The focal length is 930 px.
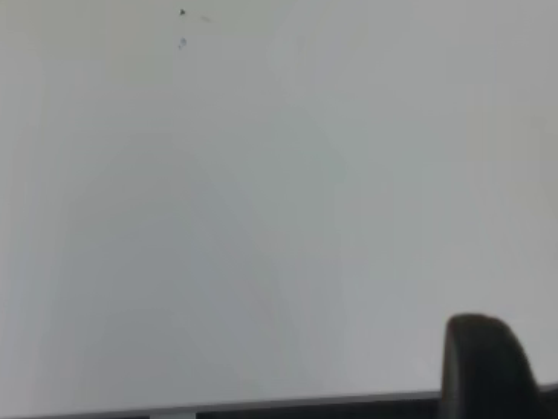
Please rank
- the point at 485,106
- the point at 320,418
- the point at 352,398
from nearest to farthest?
the point at 352,398
the point at 485,106
the point at 320,418

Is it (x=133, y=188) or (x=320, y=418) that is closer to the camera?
(x=133, y=188)

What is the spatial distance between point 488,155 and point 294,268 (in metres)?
0.13

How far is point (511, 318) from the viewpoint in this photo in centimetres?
48.4

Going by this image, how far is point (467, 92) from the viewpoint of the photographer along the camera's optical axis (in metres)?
0.54

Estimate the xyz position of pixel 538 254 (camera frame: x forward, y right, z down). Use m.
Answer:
(0.498, 0.137, 0.024)

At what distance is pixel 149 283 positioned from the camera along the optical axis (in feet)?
1.63

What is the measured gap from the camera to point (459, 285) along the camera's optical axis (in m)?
0.49

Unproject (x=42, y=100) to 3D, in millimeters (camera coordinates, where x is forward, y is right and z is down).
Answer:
(542, -137, -64)

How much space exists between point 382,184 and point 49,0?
0.23m

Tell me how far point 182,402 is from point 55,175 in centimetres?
14.8

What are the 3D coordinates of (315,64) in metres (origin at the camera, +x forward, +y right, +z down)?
(0.547, 0.022, -0.085)

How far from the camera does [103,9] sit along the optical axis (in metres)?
0.57

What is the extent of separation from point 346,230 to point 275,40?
5.04 inches

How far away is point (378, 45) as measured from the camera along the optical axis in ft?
1.81

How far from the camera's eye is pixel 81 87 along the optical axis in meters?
0.55

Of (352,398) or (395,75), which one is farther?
(395,75)

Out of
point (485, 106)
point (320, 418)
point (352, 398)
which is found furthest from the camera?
point (320, 418)

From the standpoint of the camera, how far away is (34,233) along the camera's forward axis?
51.0 centimetres

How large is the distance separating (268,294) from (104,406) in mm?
99

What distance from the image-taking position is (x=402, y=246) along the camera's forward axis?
50.1 cm

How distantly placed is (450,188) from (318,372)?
0.410ft
